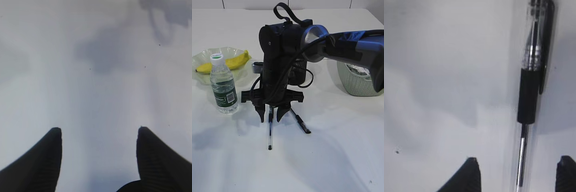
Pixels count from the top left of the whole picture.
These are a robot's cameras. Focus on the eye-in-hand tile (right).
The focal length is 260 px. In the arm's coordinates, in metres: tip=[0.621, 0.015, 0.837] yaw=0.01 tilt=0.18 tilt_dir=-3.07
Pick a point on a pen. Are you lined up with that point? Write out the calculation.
Pen: pixel (528, 94)
Spot straight below the gripper: (525, 129)
Gap right in the image ≈ 0.002 m
Gap up in the image ≈ 0.025 m
Image right, in the arm's axes = (cos(yaw), sin(yaw)) = (cos(0.01), sin(0.01)) = (1.000, 0.010)
Image up, in the arm's axes = (-sin(yaw), cos(yaw)) = (-0.010, 1.000)
Move = gap right × image right + gap up × image up = 0.002 × (1.000, 0.010) + 0.025 × (-0.010, 1.000) = (0.002, 0.025) m
Goal = tip + move = (0.621, 0.015) + (0.002, 0.025) = (0.623, 0.040) m
Length of the move = √(0.002² + 0.025²) = 0.025 m
Lined up (within 0.02 m)? 0.025 ≥ 0.02, so no
